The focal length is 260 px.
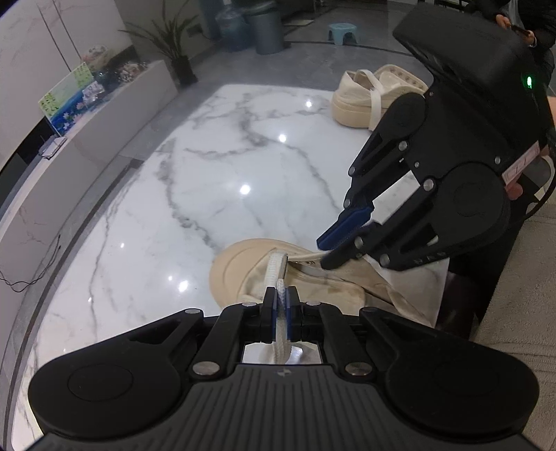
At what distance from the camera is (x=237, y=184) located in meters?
0.409

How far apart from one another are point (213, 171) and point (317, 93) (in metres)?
0.296

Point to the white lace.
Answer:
(276,274)

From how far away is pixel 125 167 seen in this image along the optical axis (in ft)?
4.037

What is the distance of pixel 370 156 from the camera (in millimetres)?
181

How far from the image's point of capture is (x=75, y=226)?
3.522 ft

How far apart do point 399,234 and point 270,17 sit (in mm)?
2000

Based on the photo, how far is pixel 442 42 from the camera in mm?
76

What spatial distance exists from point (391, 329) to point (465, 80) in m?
0.110

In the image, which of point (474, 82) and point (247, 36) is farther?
point (247, 36)

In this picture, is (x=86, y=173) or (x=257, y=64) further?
(x=257, y=64)

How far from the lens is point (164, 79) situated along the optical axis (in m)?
1.413

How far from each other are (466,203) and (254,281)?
0.199 metres

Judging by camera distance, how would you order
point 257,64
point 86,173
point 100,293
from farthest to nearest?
1. point 257,64
2. point 86,173
3. point 100,293

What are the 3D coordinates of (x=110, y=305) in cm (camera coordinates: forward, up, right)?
(32.9, -12.3, -26.2)

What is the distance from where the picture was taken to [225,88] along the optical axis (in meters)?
0.620

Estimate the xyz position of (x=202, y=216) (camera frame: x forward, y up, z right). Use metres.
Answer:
(0.387, 0.014, -0.115)

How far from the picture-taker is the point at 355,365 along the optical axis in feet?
0.195
